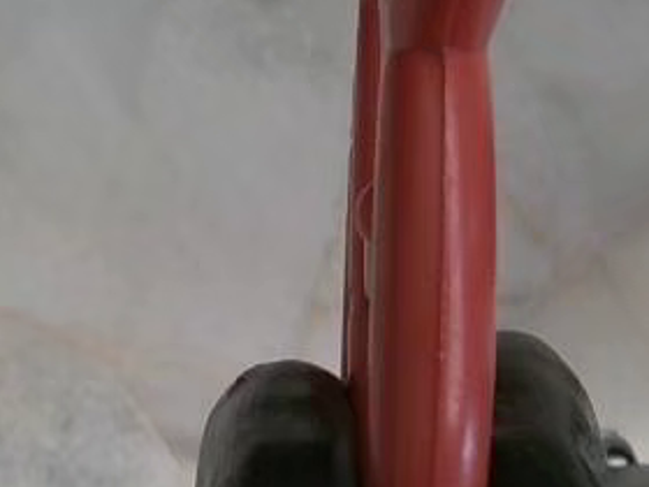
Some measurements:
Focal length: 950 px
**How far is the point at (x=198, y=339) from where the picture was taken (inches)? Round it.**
It's roughly 26 inches from the lens.

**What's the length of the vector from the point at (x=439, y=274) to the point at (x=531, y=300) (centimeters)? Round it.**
Best guess: 59 centimeters.

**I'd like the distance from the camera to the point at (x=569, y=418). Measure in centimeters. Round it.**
The camera is 7 centimeters from the point at (x=569, y=418).

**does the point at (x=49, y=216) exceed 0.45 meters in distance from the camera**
Yes.

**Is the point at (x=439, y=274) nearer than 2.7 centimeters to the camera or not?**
No.

